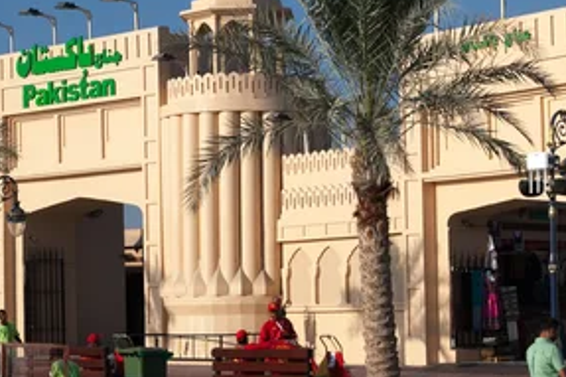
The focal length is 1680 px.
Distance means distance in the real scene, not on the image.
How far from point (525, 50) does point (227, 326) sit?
375 inches

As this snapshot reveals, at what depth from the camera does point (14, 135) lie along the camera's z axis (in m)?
39.6

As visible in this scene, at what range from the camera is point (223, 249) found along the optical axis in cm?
3469

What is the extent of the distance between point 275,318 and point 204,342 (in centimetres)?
1123

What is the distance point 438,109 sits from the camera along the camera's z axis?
2227 centimetres

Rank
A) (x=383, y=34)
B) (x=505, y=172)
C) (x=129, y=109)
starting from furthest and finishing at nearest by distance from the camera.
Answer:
(x=129, y=109) > (x=505, y=172) > (x=383, y=34)

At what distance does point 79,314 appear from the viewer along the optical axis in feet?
135

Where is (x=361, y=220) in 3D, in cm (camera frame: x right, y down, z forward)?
(99, 40, 2119)

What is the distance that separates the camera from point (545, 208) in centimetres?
3450

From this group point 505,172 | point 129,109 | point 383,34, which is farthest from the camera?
point 129,109

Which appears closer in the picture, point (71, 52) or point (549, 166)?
point (549, 166)

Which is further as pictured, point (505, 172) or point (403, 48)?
point (505, 172)

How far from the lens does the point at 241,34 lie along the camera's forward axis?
22.1 meters

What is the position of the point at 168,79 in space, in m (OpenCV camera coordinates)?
(-2.47, -2.35, 36.15)

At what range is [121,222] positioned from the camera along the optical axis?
139 ft

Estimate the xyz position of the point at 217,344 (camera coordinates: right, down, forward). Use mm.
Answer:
(-1318, 3155, 33943)

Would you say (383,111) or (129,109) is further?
(129,109)

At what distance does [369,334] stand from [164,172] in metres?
15.8

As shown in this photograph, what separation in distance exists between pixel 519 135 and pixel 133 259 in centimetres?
2338

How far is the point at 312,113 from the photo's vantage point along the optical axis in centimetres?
2144

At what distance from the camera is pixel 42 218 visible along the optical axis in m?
40.0

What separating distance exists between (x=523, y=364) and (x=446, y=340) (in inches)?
61.1

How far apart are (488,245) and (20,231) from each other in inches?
398
